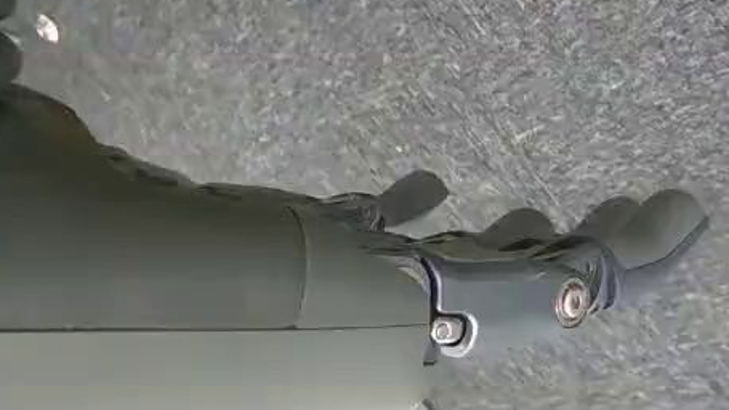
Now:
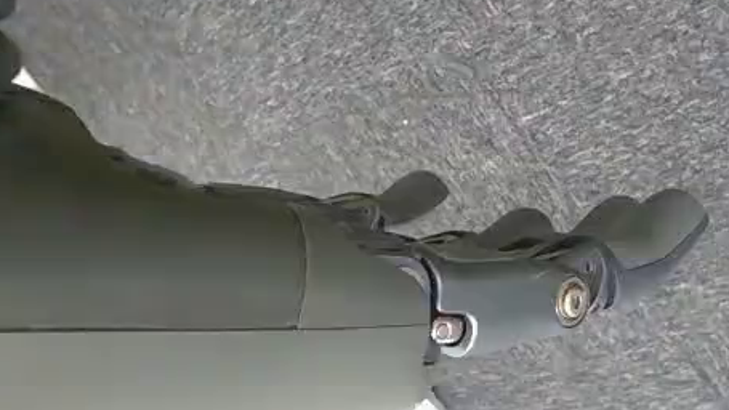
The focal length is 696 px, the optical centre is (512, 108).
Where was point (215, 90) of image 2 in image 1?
[206, 130]
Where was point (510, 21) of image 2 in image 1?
[498, 40]
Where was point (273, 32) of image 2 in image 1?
[261, 68]
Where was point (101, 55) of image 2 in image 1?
[91, 102]
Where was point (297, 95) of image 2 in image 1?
[289, 129]
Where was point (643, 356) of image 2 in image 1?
[653, 372]
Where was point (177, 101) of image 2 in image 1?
[168, 144]
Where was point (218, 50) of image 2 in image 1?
[208, 89]
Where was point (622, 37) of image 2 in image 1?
[610, 48]
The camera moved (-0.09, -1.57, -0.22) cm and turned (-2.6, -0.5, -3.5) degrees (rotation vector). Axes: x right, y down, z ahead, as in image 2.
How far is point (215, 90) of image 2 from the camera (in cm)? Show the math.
Same point in image 1: (206, 130)
Lens distortion: small
Without the rotation = (206, 130) rotated by (2.6, 0.5, 3.5) degrees = (213, 80)
Disparity in y = 80 - 90 = -10 px
Pixels from centre = 80 - 108 = -28 px
Depth = (focal length * move down - pixels from centre * move ahead) / disparity = (696 * (-1.57) - (-28) * (-0.22)) / (-10) = (-1092.72 - 6.16) / (-10) = -1098.88 / (-10) = 109.9 cm
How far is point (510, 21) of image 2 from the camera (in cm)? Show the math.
Same point in image 1: (498, 40)
Lens distortion: small
Without the rotation = (498, 40) rotated by (2.6, 0.5, 3.5) degrees = (509, 7)
Disparity in y = 7 - 21 = -14 px
Pixels from centre = 7 - 108 = -101 px
Depth = (focal length * move down - pixels from centre * move ahead) / disparity = (696 * (-1.57) - (-101) * (-0.22)) / (-14) = (-1092.72 - 22.22) / (-14) = -1114.94 / (-14) = 79.6 cm
